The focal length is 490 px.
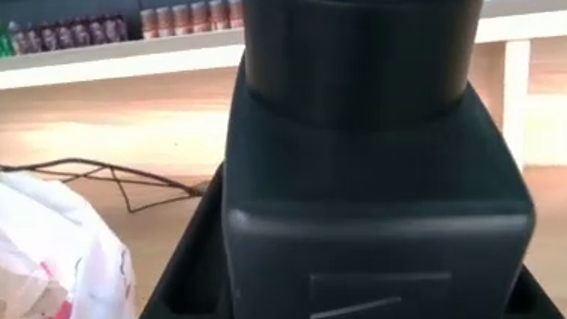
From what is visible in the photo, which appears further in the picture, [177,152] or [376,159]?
[177,152]

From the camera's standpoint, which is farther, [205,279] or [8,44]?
[8,44]

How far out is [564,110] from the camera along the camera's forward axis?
48.9 cm

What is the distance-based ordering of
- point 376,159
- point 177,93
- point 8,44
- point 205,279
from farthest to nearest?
point 8,44 → point 177,93 → point 205,279 → point 376,159

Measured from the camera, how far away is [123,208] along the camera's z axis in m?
0.592

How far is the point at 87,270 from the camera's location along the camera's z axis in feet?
1.069

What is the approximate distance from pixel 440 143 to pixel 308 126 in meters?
0.017

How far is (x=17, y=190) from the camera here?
1.263 ft

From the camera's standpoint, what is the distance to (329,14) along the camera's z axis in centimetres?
5.8

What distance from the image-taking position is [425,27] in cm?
5.8

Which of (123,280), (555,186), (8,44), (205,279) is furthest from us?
(8,44)

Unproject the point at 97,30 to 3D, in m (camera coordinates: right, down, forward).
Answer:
(-0.767, -0.530, 2.051)

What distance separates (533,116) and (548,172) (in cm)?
6.4

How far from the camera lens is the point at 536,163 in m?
0.520

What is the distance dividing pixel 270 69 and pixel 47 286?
392 mm

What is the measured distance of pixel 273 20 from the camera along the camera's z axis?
62mm

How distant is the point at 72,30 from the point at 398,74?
223.0cm

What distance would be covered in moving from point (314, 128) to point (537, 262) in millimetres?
389

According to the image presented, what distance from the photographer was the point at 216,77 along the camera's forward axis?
23.20 inches

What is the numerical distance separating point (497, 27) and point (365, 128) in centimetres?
37.1

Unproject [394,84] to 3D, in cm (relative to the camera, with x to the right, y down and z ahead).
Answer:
(1.4, -0.9, 6.1)

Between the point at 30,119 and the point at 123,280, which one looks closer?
the point at 123,280

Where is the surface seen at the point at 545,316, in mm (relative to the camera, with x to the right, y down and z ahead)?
(43, 26, 76)
